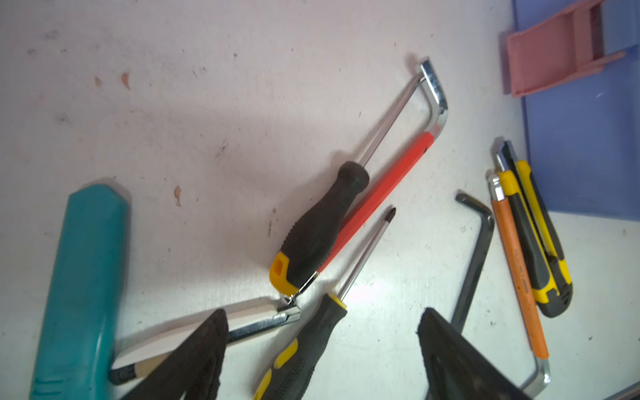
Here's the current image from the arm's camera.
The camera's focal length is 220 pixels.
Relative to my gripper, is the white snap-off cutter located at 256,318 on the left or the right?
left
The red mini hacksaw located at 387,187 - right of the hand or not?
yes
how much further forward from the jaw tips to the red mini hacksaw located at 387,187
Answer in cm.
8.5 cm
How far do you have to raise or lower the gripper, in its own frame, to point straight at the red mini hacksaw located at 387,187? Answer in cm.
2.1 cm up
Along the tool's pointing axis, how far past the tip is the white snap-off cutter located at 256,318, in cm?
3.1 cm
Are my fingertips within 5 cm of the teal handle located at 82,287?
no
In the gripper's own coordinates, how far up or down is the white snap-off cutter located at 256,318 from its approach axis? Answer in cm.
3.7 cm down
